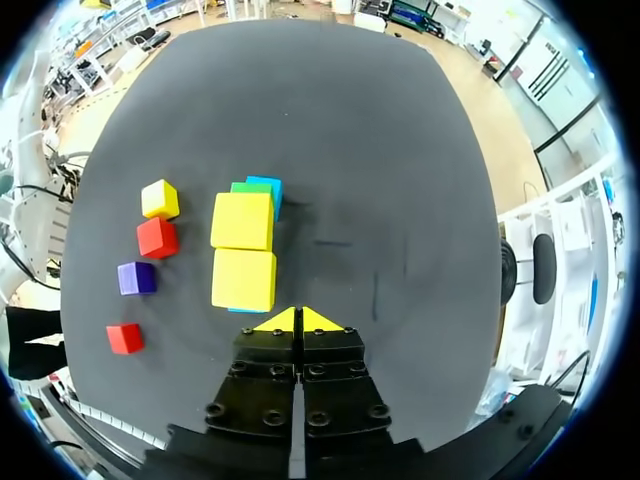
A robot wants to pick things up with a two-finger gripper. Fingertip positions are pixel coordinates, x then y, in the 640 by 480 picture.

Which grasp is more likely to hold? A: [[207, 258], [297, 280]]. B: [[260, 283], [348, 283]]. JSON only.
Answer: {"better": "A", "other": "finger_hits_object"}

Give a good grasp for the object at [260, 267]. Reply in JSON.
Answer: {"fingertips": [[211, 254], [294, 257]]}

